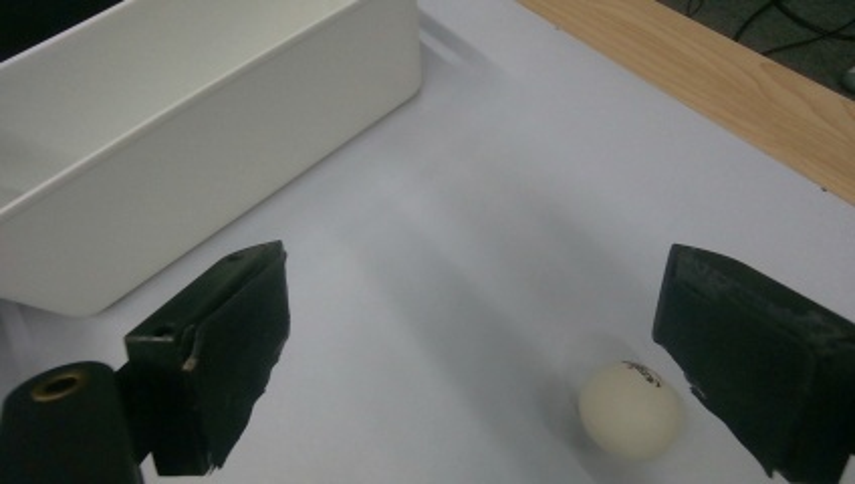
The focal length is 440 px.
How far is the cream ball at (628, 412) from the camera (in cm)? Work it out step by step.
True size ≈ 3.9 cm
Edges: (597, 444), (662, 378)
Apparent size = √((662 - 597)² + (444 - 378)²) = 93 px
Distance = focal length · true size / apparent size = 440 · 3.9 / 93 = 18.5 cm
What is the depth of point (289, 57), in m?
0.217
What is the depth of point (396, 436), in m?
0.213
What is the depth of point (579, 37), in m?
0.351
